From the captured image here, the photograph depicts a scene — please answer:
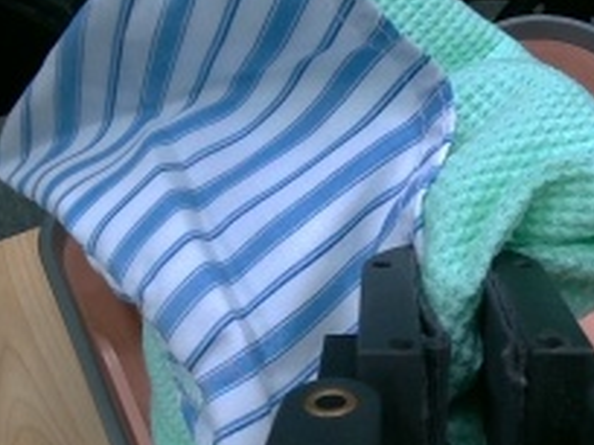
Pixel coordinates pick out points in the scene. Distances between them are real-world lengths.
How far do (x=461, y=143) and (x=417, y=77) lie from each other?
0.54 inches

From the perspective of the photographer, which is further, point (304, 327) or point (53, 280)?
point (53, 280)

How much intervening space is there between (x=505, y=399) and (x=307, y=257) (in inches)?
1.51

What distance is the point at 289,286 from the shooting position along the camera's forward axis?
0.10 metres

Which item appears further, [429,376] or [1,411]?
[1,411]

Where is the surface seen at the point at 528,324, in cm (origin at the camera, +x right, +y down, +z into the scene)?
(2.7, 1.2, 7.0)

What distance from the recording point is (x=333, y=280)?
97 mm

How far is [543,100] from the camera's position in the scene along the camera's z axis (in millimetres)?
92

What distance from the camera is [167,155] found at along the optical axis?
0.367 feet

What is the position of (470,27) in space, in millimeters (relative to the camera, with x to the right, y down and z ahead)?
(30, -34, 108)

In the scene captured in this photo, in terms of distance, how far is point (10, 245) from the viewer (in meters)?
0.37

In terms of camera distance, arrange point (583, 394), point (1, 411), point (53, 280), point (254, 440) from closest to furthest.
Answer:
point (583, 394), point (254, 440), point (53, 280), point (1, 411)

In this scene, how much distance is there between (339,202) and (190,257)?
0.02 meters

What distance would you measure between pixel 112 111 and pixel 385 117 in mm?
49

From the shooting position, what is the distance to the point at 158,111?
11.7 centimetres

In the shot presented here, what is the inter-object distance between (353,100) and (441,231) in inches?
1.12

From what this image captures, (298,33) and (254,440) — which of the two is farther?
(298,33)

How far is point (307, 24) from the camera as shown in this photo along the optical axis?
11.7 cm

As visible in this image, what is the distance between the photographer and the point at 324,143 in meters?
0.10

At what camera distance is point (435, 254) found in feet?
0.28

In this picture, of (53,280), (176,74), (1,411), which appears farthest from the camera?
(1,411)

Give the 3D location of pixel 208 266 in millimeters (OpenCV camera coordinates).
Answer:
(-13, 7, 99)

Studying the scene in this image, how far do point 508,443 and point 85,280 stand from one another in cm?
22.1
